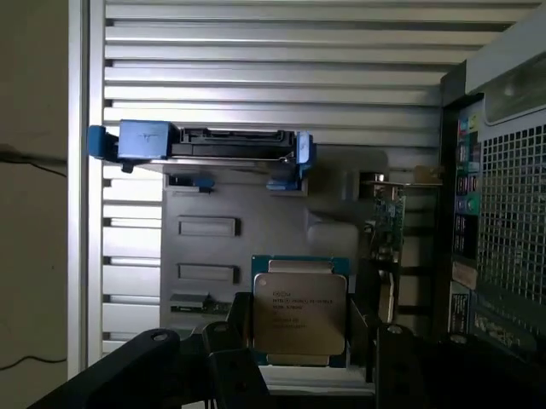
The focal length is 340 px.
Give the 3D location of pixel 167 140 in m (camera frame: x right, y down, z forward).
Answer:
(-0.054, -0.035, 0.173)

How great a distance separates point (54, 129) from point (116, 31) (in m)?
1.082

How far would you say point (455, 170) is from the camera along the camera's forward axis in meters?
0.306

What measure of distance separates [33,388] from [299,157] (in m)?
1.575

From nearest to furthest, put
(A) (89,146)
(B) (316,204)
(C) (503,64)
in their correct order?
(A) (89,146) < (C) (503,64) < (B) (316,204)

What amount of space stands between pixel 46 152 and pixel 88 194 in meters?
1.082

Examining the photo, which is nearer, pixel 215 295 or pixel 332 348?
pixel 332 348

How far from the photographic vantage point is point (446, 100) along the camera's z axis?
11.83 inches

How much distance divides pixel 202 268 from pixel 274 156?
0.181 m

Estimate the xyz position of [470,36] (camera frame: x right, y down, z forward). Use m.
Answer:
(0.188, -0.164, 0.316)

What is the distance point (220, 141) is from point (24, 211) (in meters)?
1.367

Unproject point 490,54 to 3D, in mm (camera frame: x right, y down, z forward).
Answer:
(156, -110, 238)

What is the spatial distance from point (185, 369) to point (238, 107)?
27.7 cm

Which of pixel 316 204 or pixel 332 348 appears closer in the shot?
pixel 332 348

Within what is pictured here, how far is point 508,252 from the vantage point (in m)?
0.233

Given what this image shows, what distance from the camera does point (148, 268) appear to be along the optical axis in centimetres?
33.9

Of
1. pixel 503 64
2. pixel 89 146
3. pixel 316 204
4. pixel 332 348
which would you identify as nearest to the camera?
pixel 332 348

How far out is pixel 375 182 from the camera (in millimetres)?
266

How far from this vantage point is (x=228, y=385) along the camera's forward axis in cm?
7.3

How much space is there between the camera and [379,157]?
323 millimetres

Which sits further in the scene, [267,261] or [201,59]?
[201,59]

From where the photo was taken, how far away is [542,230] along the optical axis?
20.4 centimetres

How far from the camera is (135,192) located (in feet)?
1.107
